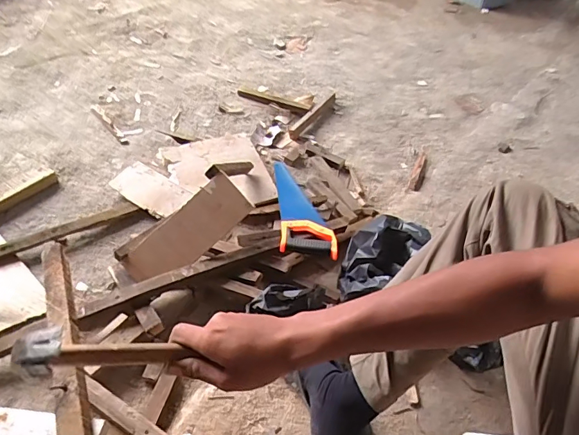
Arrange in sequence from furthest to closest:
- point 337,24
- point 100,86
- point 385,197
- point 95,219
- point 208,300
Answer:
1. point 337,24
2. point 100,86
3. point 385,197
4. point 95,219
5. point 208,300

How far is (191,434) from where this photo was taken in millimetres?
725

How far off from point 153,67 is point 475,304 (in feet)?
4.981

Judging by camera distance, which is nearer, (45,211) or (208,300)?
(208,300)

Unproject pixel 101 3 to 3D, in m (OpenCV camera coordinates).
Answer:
(-0.835, -0.952, 1.959)

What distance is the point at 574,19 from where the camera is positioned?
6.887ft

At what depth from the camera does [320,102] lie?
145.5 centimetres

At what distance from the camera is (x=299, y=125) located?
4.475ft

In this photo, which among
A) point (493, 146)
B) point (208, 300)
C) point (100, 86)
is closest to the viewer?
point (208, 300)

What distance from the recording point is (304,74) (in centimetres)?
160.5

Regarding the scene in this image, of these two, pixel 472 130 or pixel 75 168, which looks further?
pixel 472 130

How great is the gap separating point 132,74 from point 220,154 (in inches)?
23.74

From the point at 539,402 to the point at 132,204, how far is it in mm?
940

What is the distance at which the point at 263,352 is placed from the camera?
0.417 m

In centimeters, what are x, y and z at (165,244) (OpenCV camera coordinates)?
(-25.4, 5.5, 89.7)

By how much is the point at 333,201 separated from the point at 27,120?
38.46 inches

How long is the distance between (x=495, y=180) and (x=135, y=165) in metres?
0.992

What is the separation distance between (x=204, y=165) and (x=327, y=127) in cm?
42.5

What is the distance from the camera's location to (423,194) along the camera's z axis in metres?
1.160

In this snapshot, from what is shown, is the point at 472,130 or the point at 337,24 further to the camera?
the point at 337,24

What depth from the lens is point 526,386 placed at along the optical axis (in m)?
0.459

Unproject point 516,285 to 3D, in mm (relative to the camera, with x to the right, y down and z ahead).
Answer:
(202, 60, 382)

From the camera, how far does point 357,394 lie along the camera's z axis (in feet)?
2.201
